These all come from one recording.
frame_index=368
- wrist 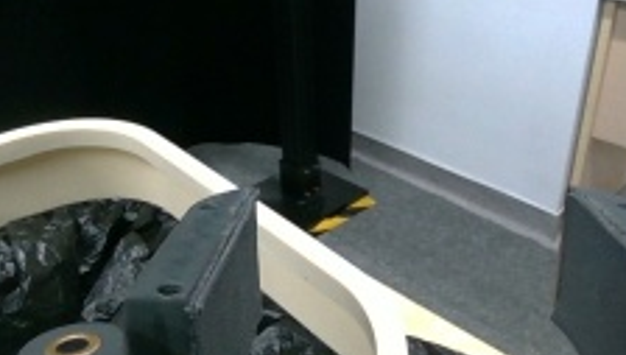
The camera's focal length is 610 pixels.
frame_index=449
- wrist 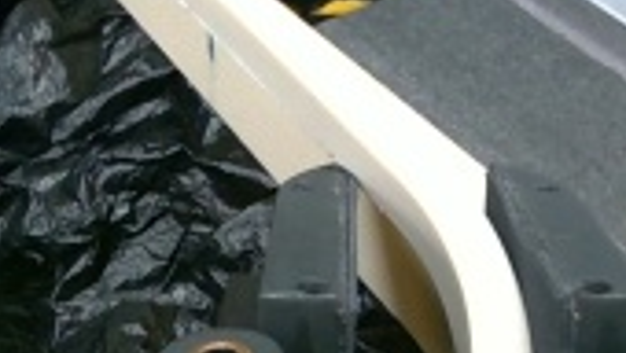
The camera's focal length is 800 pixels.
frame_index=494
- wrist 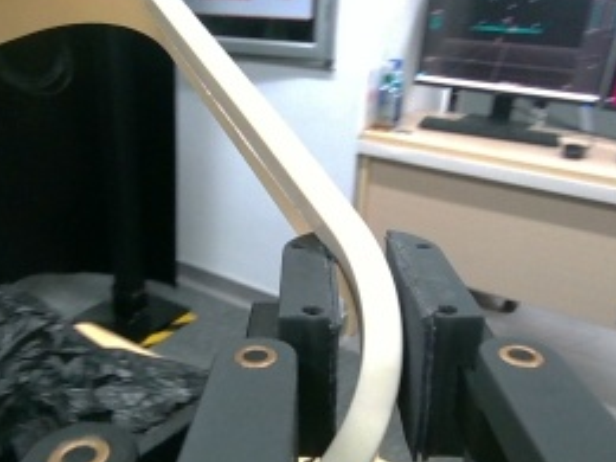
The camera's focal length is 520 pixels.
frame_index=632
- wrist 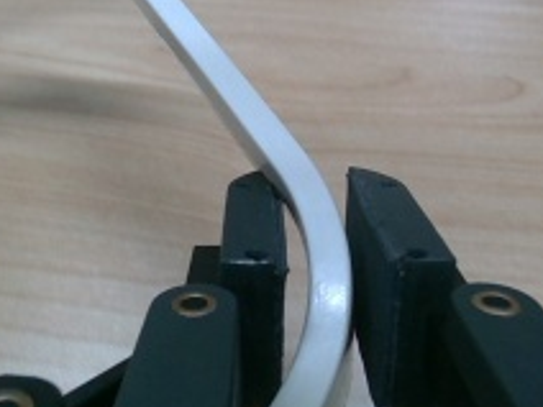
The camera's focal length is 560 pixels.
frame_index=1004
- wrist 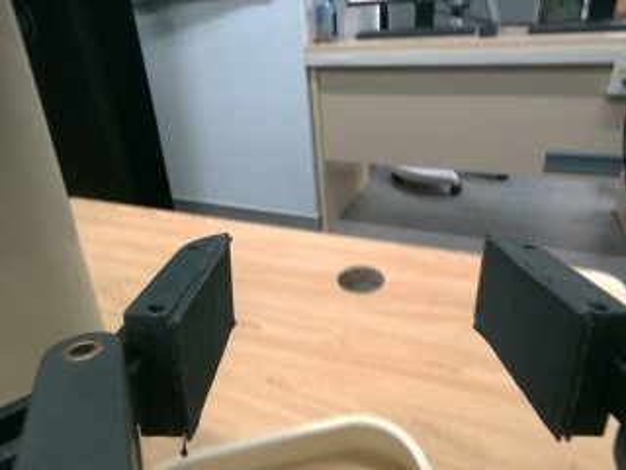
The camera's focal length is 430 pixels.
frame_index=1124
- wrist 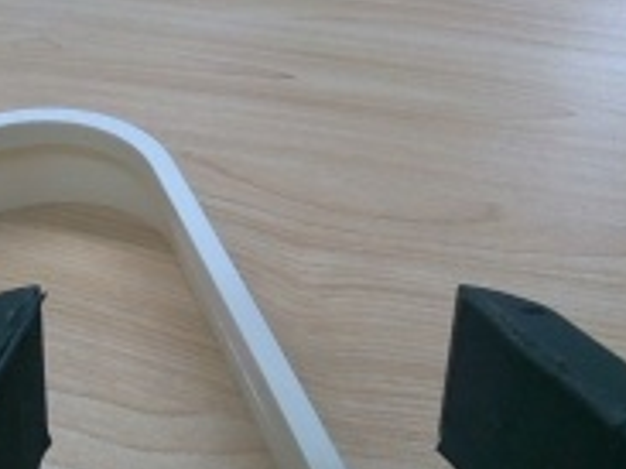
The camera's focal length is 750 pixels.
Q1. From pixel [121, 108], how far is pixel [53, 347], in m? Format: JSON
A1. {"result_m": 0.11}

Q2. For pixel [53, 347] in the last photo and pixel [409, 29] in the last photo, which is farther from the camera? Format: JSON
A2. {"result": "pixel [409, 29] in the last photo"}

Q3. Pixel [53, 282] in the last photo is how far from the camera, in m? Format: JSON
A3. {"result_m": 0.20}

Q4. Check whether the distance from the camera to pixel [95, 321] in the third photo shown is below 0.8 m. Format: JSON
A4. {"result": false}

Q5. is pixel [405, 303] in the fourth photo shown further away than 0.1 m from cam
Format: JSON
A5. {"result": false}

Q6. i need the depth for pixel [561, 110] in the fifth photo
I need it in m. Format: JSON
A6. {"result_m": 1.23}

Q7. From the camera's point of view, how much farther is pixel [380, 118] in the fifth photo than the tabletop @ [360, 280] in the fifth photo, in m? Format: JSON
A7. {"result_m": 1.04}

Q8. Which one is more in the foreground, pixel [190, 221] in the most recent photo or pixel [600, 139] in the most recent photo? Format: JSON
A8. {"result": "pixel [190, 221] in the most recent photo"}

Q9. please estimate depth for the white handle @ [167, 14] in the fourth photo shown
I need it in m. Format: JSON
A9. {"result_m": 0.12}

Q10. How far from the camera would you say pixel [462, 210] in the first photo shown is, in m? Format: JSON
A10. {"result_m": 1.79}

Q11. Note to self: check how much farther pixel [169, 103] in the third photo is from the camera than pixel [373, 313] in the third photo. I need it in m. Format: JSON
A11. {"result_m": 1.47}

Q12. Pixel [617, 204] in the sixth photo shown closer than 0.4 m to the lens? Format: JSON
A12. {"result": true}

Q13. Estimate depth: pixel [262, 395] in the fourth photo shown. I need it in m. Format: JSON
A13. {"result_m": 0.08}

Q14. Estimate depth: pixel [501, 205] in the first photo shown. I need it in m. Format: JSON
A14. {"result_m": 1.75}

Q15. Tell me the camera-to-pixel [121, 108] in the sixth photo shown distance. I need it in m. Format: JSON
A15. {"result_m": 0.26}

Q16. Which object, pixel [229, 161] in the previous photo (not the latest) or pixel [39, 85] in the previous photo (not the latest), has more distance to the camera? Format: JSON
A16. {"result": "pixel [229, 161] in the previous photo (not the latest)"}

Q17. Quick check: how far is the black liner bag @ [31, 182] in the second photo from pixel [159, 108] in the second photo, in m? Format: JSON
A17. {"result_m": 0.03}

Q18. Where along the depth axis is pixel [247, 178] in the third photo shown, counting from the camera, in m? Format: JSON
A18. {"result_m": 1.84}

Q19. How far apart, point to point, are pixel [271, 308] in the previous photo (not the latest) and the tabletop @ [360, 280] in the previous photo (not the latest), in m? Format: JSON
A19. {"result_m": 0.10}

